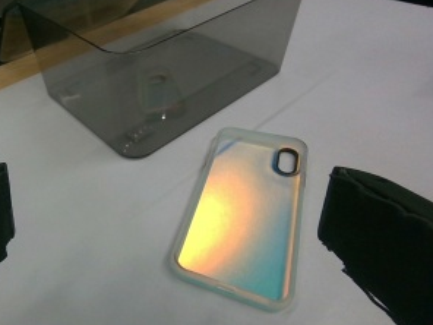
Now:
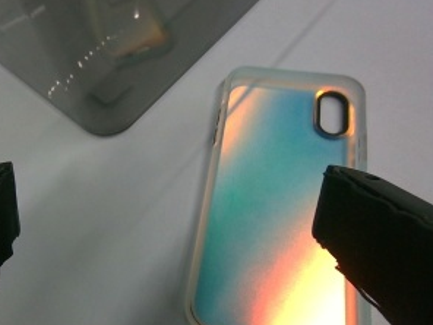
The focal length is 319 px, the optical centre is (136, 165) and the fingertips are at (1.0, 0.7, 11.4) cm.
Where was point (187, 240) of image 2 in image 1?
[179, 224]
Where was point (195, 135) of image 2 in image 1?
[192, 164]
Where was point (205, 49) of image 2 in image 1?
[206, 116]
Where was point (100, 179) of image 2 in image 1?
[123, 183]
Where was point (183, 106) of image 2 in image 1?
[187, 147]
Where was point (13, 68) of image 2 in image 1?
[78, 112]
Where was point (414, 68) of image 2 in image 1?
[345, 141]
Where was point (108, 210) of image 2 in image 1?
[126, 201]
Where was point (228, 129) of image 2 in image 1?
[215, 163]
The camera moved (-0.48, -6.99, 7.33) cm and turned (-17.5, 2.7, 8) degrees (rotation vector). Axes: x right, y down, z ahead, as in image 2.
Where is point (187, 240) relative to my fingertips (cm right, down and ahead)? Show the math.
Match in image 1: (179, 224)
Lens distortion: small
Corrected for the turn = (179, 224) rotated by (17.5, -2.7, -8) degrees = (164, 121)
Shift in y = 121 - 240 = -119 px
Pixels from centre = 121 - 165 = -44 px
Depth = (focal length * move down - pixels from centre * move ahead) / shift = (319 * (-6.99) - (-44) * 7.33) / (-119) = (-2229.81 - (-322.52)) / (-119) = -1907.29 / (-119) = 16.0 cm
Right of the camera = (x - centre x) * depth / focal length = (187 - 136) * 16.0 / 319 = 2.6 cm
Down from the camera = (y - centre y) * depth / focal length = (240 - 165) * 16.0 / 319 = 3.8 cm
From the fingertips = (right, down, depth) - fingertips = (2.6, 3.8, 16.0) - (1.0, 0.7, 11.4) = (1.6, 3.1, 4.6) cm
If I closed now, would that point be between the fingertips? no
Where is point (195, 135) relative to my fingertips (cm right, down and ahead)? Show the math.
Match in image 1: (192, 164)
Lens distortion: small
Corrected for the turn = (192, 164) rotated by (17.5, -2.7, -8) degrees = (171, 57)
Shift in y = 57 - 135 = -78 px
Pixels from centre = 57 - 165 = -108 px
Depth = (focal length * move down - pixels from centre * move ahead) / shift = (319 * (-6.99) - (-108) * 7.33) / (-78) = (-2229.81 - (-791.64)) / (-78) = -1438.17 / (-78) = 18.4 cm
Right of the camera = (x - centre x) * depth / focal length = (195 - 136) * 18.4 / 319 = 3.4 cm
Down from the camera = (y - centre y) * depth / focal length = (135 - 165) * 18.4 / 319 = -1.7 cm
From the fingertips = (right, down, depth) - fingertips = (3.4, -1.7, 18.4) - (1.0, 0.7, 11.4) = (2.4, -2.4, 7.0) cm
If I closed now, would that point be between the fingertips? no
